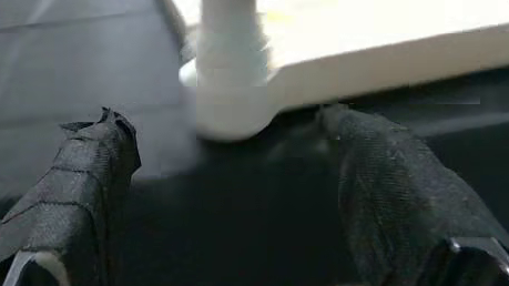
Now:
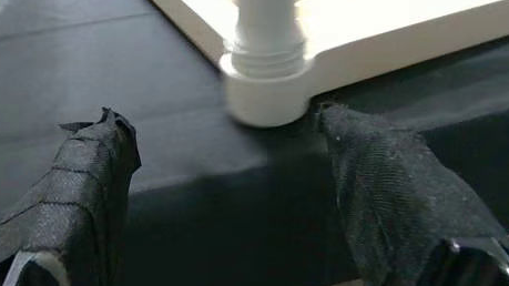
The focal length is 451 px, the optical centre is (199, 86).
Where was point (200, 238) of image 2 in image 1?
[241, 220]
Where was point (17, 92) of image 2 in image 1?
[68, 75]
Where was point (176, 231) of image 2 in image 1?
[219, 211]
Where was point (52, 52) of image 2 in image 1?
[100, 39]
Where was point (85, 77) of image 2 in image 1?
[133, 64]
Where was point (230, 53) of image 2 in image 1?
moved
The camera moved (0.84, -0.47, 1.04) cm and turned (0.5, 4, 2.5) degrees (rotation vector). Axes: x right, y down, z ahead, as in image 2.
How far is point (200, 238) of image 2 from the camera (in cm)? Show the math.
Match in image 1: (241, 220)
Lens distortion: small
Without the rotation = (241, 220) rotated by (-0.5, -4, -2.5) degrees = (215, 222)
Shift in y = 222 - 238 = -16 px
Pixels from centre = 222 - 86 = 136 px
Depth = (focal length * move down - pixels from centre * move ahead) / shift = (451 * (-0.47) - 136 * 1.04) / (-16) = (-211.97 - 141.44) / (-16) = -353.41 / (-16) = 22.1 cm
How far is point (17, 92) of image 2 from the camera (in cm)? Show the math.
Match in image 1: (68, 75)
Lens distortion: small
Without the rotation = (68, 75) rotated by (-0.5, -4, -2.5) degrees = (33, 85)
Shift in x = 33 - 17 = 16 px
Pixels from centre = 33 - 199 = -166 px
Depth = (focal length * move right - pixels from centre * move ahead) / shift = (451 * 0.84 - (-166) * 1.04) / 16 = (378.84 - (-172.64)) / 16 = 551.48 / 16 = 34.5 cm
